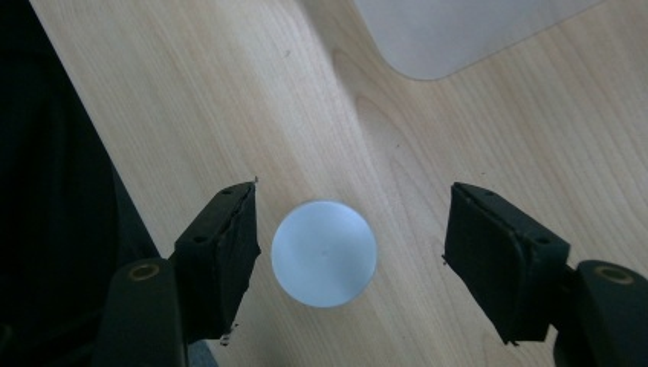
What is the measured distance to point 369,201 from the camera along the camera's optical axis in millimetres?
180

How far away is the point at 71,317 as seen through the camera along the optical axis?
0.239m

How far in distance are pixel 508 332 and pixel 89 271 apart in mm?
279

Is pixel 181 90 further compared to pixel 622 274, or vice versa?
pixel 181 90

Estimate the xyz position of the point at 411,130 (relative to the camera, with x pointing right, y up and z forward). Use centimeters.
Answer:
(4.9, 2.9, 18.2)

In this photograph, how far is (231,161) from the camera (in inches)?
7.02

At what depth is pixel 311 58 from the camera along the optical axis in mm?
181

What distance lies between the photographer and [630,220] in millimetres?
186

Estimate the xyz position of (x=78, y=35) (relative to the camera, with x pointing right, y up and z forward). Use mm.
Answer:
(-132, 79, 178)

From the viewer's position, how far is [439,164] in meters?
0.182

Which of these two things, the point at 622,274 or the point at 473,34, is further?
the point at 473,34

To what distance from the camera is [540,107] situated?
0.186m

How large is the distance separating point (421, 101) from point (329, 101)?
5.1 centimetres

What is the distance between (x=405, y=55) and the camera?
0.184 metres

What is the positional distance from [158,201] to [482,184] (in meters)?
0.176

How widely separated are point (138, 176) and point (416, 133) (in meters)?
0.152

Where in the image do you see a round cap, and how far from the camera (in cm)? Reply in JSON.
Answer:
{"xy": [324, 253], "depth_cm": 12.2}

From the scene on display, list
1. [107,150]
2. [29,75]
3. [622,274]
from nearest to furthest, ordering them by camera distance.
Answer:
[622,274] → [107,150] → [29,75]
